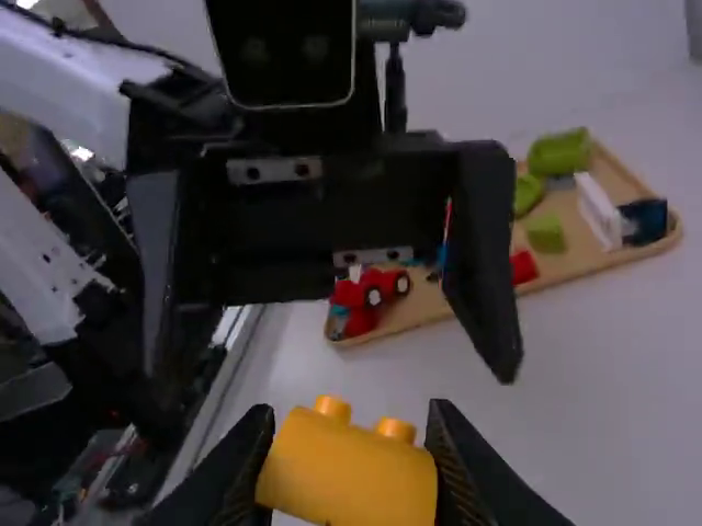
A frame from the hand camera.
How far away from the viewer does pixel (405, 344) sit? Looking through the camera, pixel (405, 344) is about 0.455 m away.
Who's closer to the camera, pixel (245, 341) or pixel (680, 302)? From the camera's viewpoint, the closer of pixel (245, 341) and pixel (680, 302) is pixel (680, 302).
how far away is pixel (337, 198) from the camera in this shot Pixel (337, 198) is at a depth of 0.175 m.
